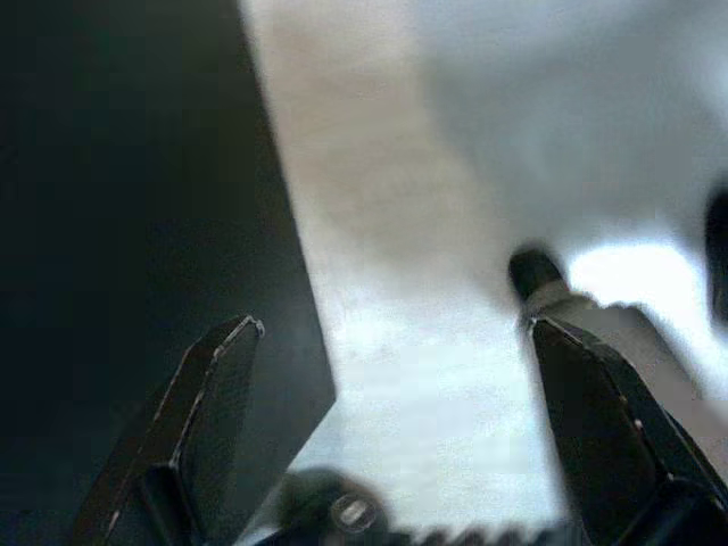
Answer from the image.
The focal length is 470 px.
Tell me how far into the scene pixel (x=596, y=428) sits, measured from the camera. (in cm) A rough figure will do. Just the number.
8
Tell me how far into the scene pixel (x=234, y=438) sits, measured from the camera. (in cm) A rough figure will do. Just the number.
9
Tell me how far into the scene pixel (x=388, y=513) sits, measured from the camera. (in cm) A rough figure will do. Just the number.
78
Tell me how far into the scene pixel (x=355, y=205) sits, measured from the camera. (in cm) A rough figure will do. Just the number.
69
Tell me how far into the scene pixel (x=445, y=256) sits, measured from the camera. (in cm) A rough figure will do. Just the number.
66
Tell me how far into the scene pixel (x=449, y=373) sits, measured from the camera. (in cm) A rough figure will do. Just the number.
70
